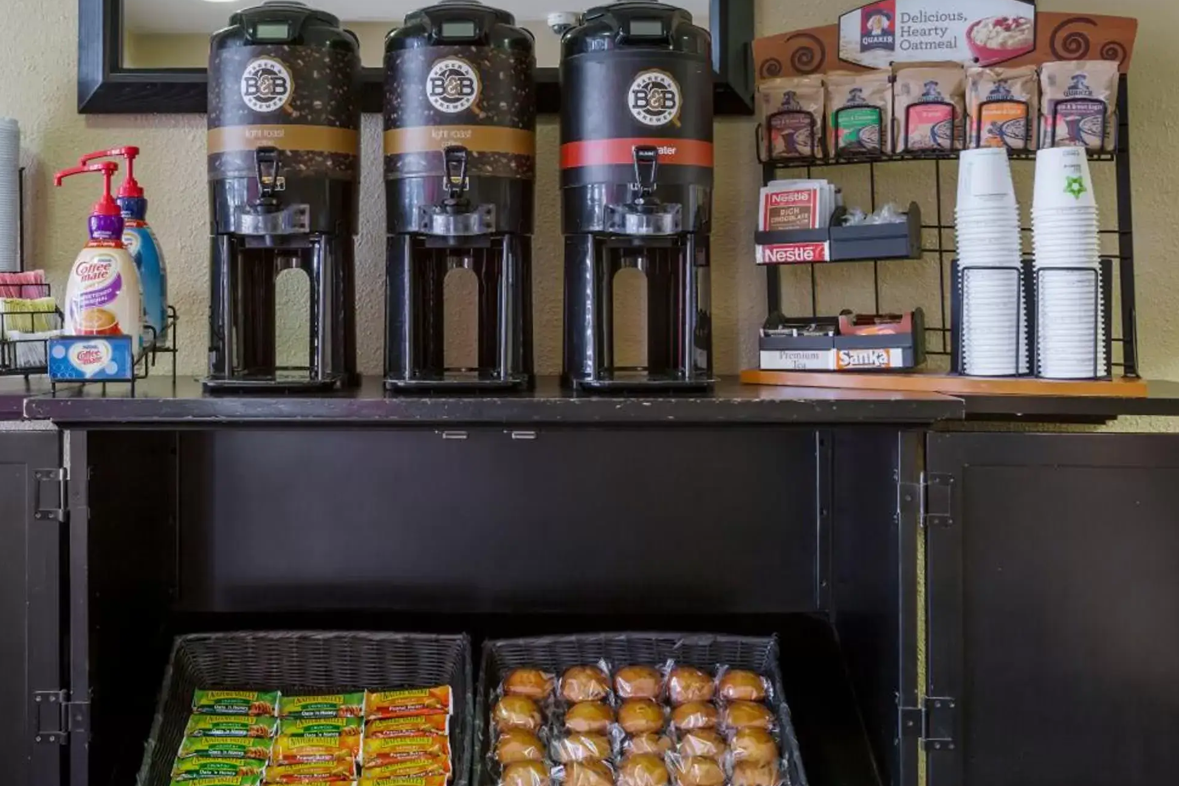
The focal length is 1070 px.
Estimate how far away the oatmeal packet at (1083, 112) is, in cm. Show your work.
Edge pixels: (1091, 59), (1092, 153)
Real size ≈ 13.7 cm
Size in pixels = √((1092 - 1091)² + (153 - 59)²) = 94 px
Depth = focal length · real size / size in pixels = 1070 · 13.7 / 94 = 155.9 cm
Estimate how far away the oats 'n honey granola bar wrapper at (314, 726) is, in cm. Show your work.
Edge pixels: (279, 728), (362, 726)
Real size ≈ 11.6 cm
Size in pixels = √((362 - 279)² + (728 - 726)²) = 83 px
Depth = focal length · real size / size in pixels = 1070 · 11.6 / 83 = 149.5 cm
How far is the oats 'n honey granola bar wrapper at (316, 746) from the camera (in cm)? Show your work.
Edge pixels: (271, 750), (360, 747)
Real size ≈ 12.1 cm
Size in pixels = √((360 - 271)² + (750 - 747)²) = 89 px
Depth = focal length · real size / size in pixels = 1070 · 12.1 / 89 = 145.5 cm
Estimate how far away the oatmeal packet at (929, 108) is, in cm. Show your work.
Edge pixels: (929, 64), (929, 154)
Real size ≈ 13.4 cm
Size in pixels = 154 - 64 = 90 px
Depth = focal length · real size / size in pixels = 1070 · 13.4 / 90 = 159.3 cm
